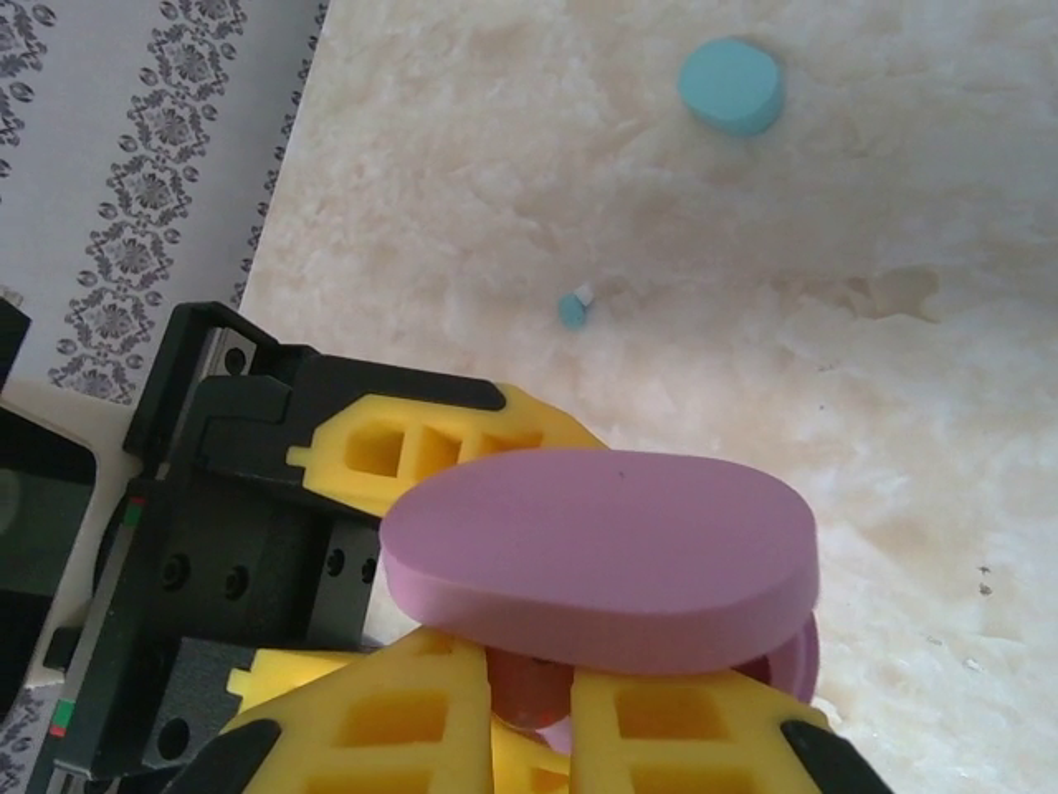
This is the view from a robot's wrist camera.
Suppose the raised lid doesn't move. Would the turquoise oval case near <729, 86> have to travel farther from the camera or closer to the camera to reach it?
closer
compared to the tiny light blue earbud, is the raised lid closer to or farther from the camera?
closer
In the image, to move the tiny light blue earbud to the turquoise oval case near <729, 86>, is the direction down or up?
up
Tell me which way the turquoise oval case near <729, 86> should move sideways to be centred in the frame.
left
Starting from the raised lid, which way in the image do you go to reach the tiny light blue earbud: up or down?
up
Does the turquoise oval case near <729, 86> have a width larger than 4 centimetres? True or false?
True.
